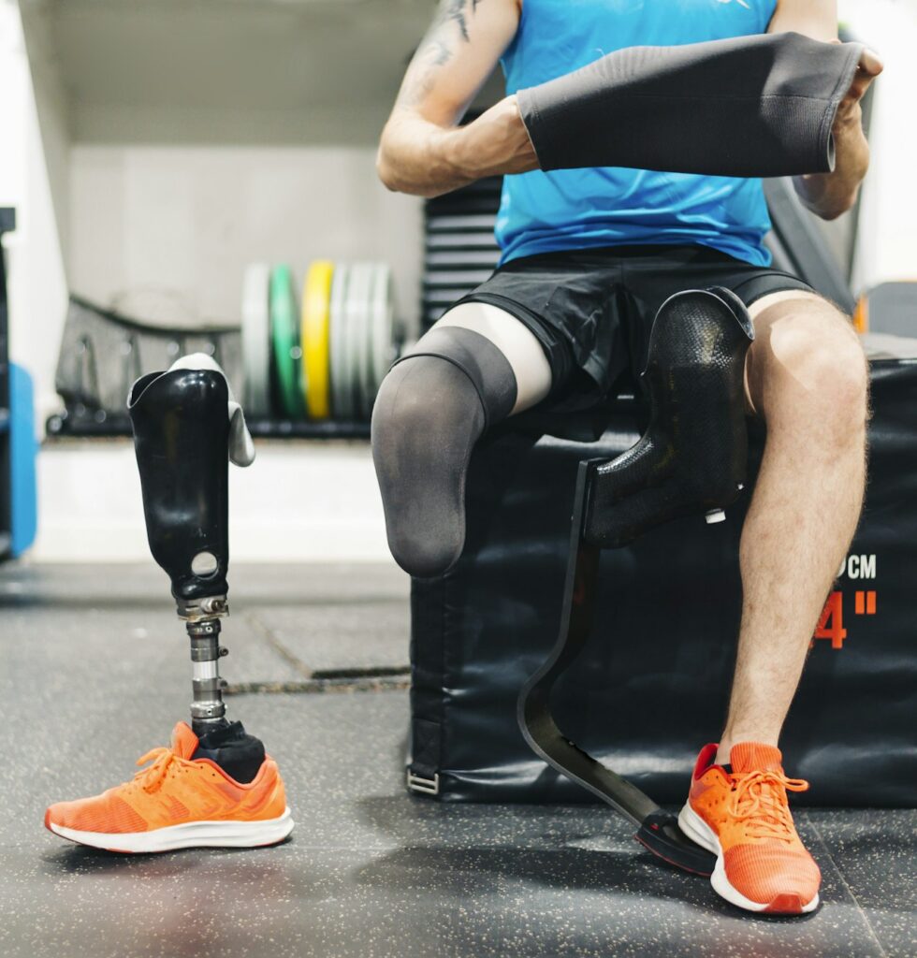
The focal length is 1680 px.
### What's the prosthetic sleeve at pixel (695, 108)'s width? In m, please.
Close to 0.131 metres.

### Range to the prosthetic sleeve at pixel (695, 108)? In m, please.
1.740 metres from the camera.

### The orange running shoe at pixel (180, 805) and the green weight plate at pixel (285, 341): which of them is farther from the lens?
The green weight plate is the farther one.

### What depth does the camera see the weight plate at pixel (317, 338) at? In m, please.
Around 4.676 metres.

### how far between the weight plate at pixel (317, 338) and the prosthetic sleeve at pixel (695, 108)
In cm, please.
approx 300.5 centimetres

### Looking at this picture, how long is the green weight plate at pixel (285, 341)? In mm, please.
Roughly 432 millimetres.

